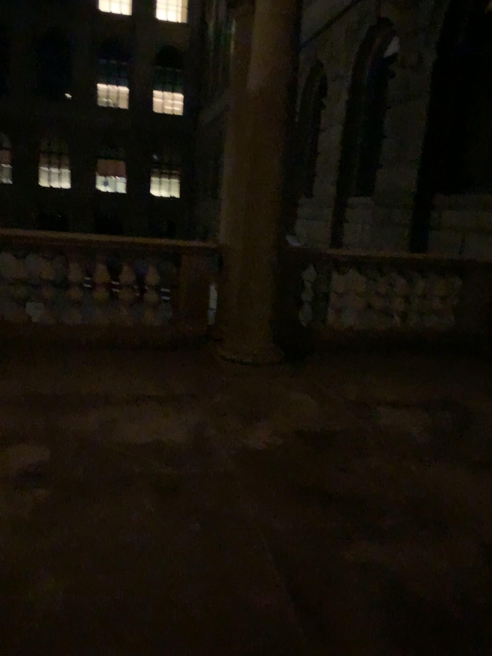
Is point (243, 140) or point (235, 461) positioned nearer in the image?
point (235, 461)

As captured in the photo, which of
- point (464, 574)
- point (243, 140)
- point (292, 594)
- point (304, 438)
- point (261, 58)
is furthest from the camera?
point (243, 140)

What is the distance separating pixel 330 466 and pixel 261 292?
5.80ft

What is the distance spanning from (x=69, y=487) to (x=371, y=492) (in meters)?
1.45

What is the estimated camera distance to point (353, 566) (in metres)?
2.09

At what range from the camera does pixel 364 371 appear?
4.69m

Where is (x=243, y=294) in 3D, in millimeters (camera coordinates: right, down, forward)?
(-13, -212, 4414)

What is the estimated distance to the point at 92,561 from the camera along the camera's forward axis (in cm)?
199

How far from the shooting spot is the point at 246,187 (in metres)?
4.33

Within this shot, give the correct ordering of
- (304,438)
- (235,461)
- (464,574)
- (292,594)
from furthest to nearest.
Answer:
1. (304,438)
2. (235,461)
3. (464,574)
4. (292,594)

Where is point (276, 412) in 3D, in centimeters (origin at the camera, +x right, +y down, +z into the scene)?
(21, 61, 362)

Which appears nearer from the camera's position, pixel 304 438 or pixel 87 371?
pixel 304 438

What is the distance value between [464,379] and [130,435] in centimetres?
305

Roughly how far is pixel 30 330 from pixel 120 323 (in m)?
0.77

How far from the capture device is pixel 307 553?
2.15m

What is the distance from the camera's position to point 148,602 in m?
1.81

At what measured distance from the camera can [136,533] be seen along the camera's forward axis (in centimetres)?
218

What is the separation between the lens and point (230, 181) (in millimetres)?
4773

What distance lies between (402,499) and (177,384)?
1900 mm

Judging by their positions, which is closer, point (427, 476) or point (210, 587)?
point (210, 587)

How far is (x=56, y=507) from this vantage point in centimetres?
231

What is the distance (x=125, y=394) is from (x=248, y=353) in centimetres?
115

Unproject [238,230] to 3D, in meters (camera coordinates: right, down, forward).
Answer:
(-0.06, -0.75, 4.50)
